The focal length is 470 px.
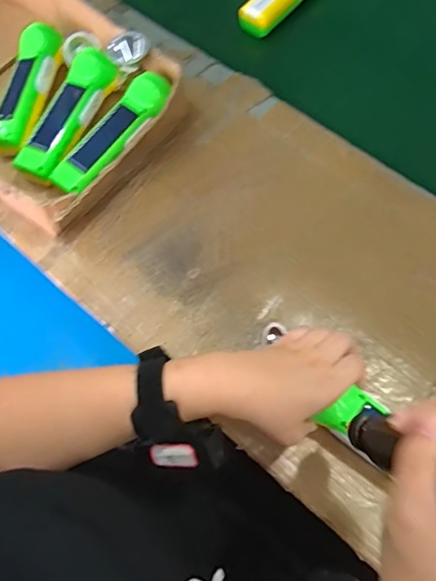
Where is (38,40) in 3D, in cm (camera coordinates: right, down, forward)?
(-20.9, -29.2, 54.5)

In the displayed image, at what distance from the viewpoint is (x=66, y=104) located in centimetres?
52.7

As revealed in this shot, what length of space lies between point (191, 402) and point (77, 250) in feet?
0.797

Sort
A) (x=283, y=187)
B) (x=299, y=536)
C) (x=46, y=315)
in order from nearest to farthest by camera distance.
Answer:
(x=299, y=536) < (x=283, y=187) < (x=46, y=315)

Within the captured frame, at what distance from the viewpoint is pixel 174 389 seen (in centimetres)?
34.5

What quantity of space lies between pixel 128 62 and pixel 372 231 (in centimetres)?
32.7

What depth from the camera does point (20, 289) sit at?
4.667 ft

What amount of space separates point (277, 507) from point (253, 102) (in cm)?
46.0

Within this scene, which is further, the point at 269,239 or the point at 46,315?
the point at 46,315

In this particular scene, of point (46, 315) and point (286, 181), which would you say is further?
point (46, 315)

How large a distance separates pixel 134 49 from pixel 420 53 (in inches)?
25.75

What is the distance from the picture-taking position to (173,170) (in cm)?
53.7

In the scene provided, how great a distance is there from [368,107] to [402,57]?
113 millimetres

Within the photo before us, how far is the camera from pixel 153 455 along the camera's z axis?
0.389 meters

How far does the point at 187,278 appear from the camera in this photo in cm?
49.0

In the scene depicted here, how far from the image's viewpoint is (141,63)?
0.520 meters

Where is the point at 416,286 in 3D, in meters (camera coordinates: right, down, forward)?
(0.208, -0.004, 0.488)

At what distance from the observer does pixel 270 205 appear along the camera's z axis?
0.517m

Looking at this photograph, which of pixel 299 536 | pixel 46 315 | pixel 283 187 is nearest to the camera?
pixel 299 536

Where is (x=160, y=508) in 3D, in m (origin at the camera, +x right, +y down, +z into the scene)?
(-0.062, 0.235, 0.518)

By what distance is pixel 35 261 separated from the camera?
1.657ft

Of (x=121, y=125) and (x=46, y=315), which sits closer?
(x=121, y=125)

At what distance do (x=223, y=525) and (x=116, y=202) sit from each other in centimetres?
36.5
